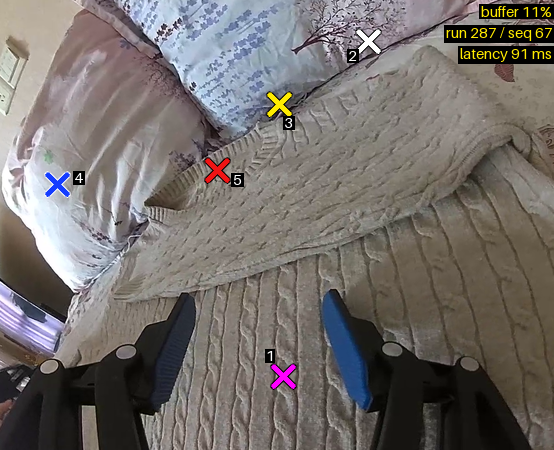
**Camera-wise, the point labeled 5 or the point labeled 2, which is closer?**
The point labeled 2.

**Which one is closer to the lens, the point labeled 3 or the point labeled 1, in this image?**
The point labeled 1.

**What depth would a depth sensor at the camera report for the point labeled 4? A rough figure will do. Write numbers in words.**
Thirteen inches.

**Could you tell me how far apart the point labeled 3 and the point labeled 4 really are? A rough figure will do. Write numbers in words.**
Fourteen inches.

